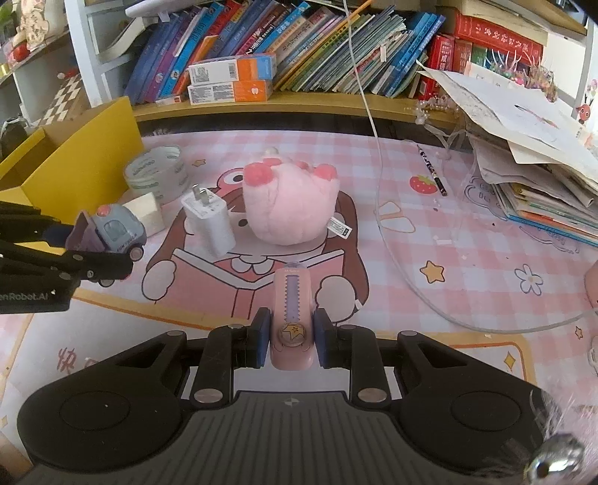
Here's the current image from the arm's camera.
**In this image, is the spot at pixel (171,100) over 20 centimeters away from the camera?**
yes

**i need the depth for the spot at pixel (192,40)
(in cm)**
roughly 39.1 centimeters

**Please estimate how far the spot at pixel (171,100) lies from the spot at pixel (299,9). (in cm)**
roughly 29.9 centimeters

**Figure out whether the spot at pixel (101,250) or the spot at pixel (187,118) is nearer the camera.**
the spot at pixel (101,250)

